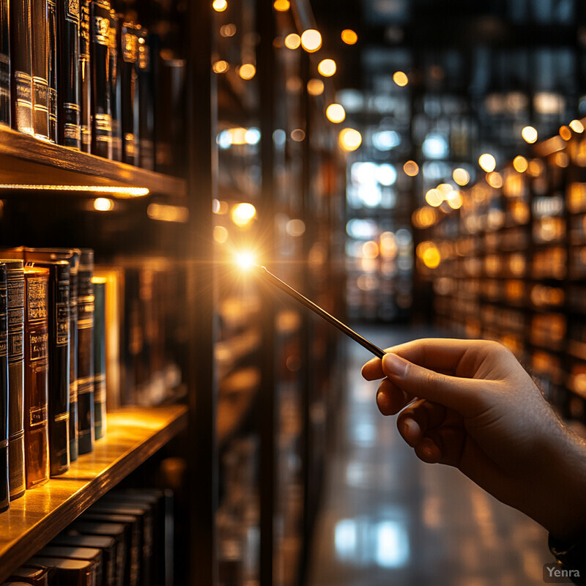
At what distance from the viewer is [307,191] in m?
3.12

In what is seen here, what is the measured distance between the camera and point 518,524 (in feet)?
12.2

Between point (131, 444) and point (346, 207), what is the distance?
25.8 feet

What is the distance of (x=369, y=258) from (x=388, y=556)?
41.5 feet

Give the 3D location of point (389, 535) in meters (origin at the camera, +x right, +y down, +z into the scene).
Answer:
(0.56, 1.40, 3.61)

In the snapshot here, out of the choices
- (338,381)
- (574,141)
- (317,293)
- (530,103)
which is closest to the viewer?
(317,293)

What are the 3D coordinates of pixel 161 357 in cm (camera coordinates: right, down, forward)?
(-32, 16, 153)

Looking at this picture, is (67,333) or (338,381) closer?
(67,333)

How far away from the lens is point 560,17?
1002 cm

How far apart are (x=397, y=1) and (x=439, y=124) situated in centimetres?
578

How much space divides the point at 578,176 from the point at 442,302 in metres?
9.24

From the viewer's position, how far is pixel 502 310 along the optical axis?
990cm

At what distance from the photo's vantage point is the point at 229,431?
2432 mm

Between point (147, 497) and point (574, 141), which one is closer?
point (147, 497)

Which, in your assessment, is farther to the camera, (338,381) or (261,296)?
(338,381)

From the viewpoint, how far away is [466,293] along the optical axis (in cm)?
1266

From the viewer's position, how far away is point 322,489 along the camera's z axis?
4.31m

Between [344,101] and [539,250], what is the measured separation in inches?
368

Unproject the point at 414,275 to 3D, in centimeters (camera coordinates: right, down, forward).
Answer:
(302, -43, 1554)

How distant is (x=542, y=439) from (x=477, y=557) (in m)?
2.58

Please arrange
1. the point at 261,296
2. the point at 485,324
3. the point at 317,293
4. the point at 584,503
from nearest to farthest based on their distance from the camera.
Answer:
the point at 584,503 → the point at 261,296 → the point at 317,293 → the point at 485,324

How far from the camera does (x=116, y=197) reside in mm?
1274

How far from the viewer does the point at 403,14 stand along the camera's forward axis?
1003cm
